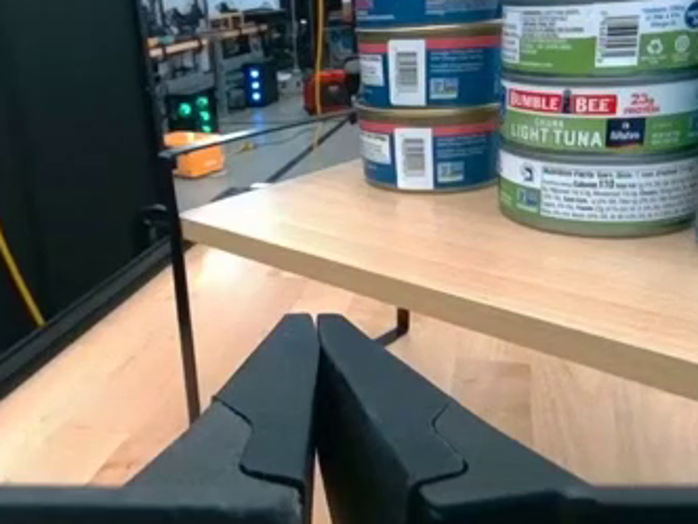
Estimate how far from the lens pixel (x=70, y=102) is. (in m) Pixel (x=70, y=102) sits about 1.72 metres away.
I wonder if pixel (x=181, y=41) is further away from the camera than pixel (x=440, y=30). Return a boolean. true
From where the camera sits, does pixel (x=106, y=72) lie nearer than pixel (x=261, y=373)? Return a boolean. false
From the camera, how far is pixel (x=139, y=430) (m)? About 0.44 metres.
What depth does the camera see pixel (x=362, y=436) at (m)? 0.08 metres from the camera.
